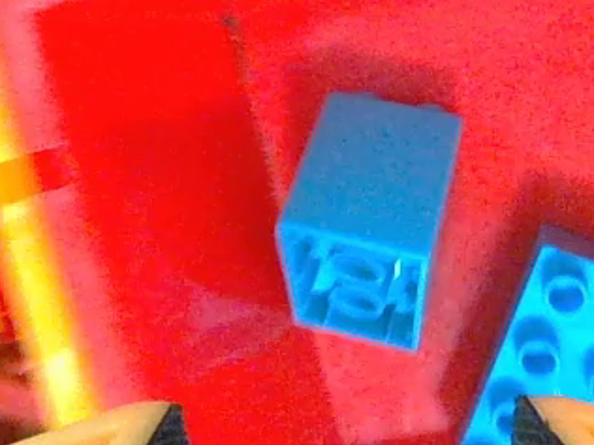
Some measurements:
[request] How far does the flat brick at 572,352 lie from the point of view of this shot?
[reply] The camera is 16.0 cm from the flat brick at 572,352.
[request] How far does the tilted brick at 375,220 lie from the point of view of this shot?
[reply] The camera is 15.0 cm from the tilted brick at 375,220.
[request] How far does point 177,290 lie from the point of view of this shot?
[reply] The camera is 14.2 cm from point 177,290.
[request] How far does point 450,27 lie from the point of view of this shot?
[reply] The camera is 16.8 cm from point 450,27.
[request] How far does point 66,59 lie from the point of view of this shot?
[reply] The camera is 12.2 cm from point 66,59.
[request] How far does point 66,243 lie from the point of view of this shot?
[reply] The camera is 12.5 cm from point 66,243.
